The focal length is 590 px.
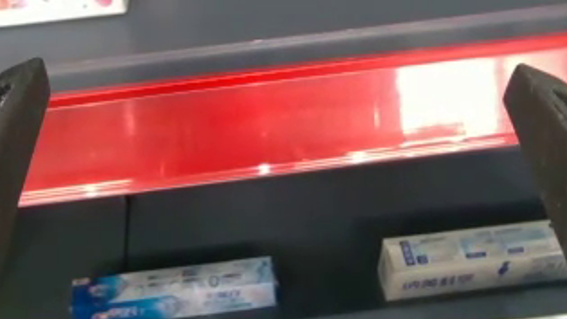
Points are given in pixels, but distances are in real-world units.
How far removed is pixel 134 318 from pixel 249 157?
0.404 meters

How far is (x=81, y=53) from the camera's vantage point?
0.217 meters

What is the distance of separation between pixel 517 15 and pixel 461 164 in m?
0.497

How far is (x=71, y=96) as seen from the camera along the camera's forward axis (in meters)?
0.205

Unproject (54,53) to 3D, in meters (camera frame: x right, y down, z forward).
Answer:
(-0.088, -0.041, 0.218)

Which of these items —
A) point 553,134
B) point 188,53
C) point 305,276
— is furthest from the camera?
point 305,276

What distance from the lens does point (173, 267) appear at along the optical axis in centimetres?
61.9

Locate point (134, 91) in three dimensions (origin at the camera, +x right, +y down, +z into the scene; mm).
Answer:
(-54, -25, 208)

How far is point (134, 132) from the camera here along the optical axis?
0.699ft

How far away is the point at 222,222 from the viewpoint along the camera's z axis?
656mm

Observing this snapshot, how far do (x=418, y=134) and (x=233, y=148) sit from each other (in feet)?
0.234

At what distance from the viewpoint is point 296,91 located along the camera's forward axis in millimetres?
217

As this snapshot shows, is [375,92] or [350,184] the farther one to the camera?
[350,184]

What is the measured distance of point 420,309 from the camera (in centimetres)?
59.4

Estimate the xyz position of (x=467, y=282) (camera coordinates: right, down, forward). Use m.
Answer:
(0.178, 0.118, 0.596)

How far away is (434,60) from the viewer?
0.725ft

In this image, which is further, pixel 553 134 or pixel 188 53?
pixel 188 53

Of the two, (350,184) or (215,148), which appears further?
(350,184)

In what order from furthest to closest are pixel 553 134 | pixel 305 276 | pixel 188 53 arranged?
pixel 305 276
pixel 188 53
pixel 553 134

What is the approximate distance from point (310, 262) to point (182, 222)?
14.8 cm

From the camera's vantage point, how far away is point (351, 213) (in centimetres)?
66.4

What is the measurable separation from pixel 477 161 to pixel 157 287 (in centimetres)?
39.6

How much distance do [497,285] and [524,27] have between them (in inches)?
17.13
